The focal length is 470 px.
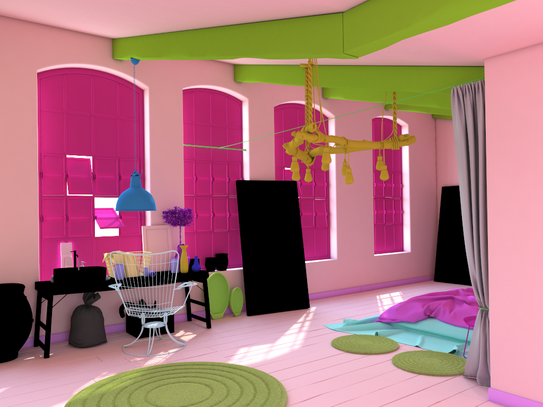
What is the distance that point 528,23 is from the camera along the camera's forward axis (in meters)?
3.27

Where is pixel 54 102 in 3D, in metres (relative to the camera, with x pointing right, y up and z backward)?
(-2.93, 1.44, -6.36)

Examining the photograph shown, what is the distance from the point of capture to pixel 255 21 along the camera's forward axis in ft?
12.6

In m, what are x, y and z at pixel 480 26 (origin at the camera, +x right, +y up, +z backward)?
(1.48, 1.29, -3.32)

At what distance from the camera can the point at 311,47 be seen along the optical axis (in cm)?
330

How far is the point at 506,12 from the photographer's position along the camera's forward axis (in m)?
3.09

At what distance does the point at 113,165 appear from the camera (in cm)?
683

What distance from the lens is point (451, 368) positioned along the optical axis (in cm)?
478

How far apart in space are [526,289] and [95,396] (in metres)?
3.75

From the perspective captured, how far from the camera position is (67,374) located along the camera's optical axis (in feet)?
16.0

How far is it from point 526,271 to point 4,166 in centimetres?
580

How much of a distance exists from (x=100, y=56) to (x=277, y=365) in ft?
15.6

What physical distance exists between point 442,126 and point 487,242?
25.0 ft

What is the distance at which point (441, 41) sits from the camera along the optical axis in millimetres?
3606

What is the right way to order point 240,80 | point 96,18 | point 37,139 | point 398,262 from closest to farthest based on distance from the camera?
1. point 96,18
2. point 37,139
3. point 240,80
4. point 398,262

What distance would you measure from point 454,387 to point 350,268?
5.10 m

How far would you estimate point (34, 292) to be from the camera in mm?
5975

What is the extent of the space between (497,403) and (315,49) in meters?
3.25

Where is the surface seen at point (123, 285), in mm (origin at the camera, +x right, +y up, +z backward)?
(-1878, -973, -5981)

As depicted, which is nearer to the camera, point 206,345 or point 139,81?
point 206,345

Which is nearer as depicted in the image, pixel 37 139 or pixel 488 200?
pixel 488 200

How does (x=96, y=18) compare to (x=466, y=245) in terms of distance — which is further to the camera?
(x=96, y=18)

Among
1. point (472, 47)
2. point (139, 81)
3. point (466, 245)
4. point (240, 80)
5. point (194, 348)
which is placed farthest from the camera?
point (240, 80)
